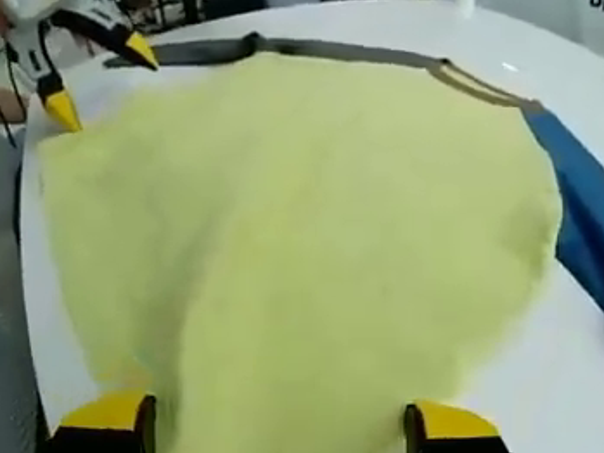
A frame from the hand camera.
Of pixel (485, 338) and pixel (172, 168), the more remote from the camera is pixel (172, 168).
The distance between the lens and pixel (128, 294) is 156 mm.
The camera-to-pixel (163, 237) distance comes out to 181 mm.
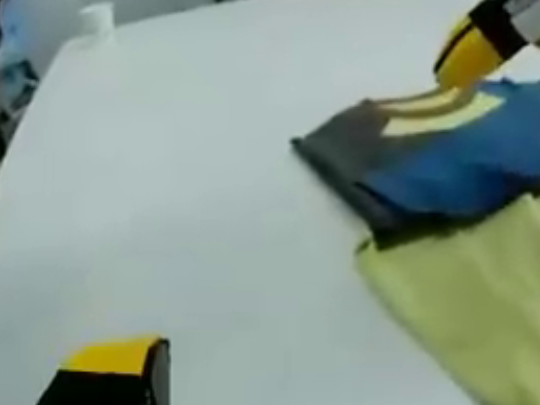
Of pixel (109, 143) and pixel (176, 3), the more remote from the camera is pixel (176, 3).
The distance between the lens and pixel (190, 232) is 332 mm.
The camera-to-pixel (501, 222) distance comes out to 279 mm.
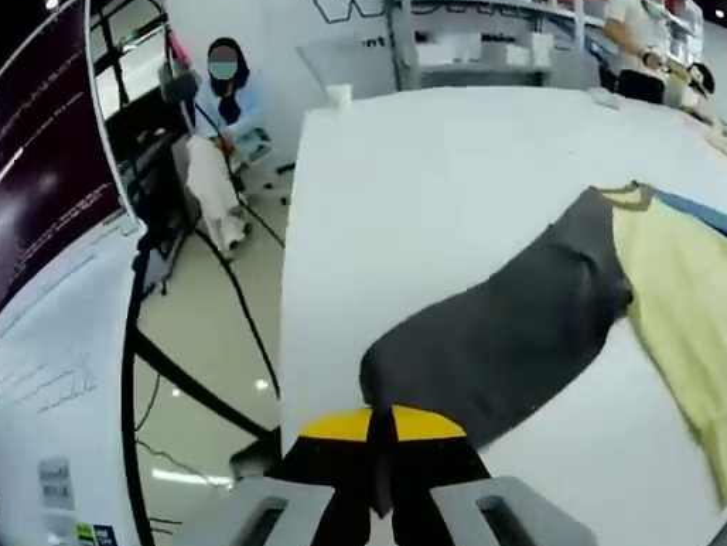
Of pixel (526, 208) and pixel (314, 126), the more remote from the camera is pixel (314, 126).
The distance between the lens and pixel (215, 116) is 1438 mm.
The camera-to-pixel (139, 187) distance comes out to 1372 mm.
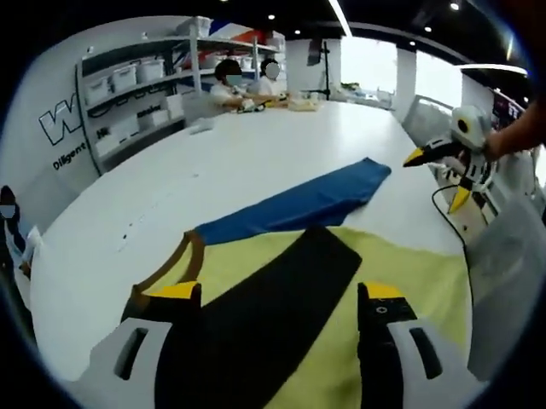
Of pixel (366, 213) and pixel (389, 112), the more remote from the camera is pixel (389, 112).
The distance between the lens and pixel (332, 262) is 205 mm.
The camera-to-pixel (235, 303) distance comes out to 170 mm.
